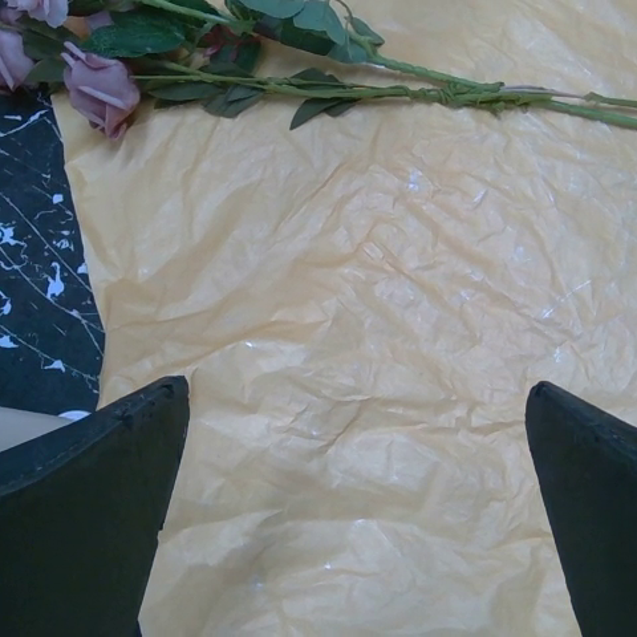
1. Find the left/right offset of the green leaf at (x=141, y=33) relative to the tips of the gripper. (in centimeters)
left 12.8cm
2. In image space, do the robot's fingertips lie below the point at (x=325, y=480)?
no
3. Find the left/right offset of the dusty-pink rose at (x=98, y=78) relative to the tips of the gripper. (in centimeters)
left 14.3cm
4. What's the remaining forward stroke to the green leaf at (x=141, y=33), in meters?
0.261m
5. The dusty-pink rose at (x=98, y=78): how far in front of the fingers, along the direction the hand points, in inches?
8.7in
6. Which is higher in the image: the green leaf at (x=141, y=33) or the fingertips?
the green leaf at (x=141, y=33)
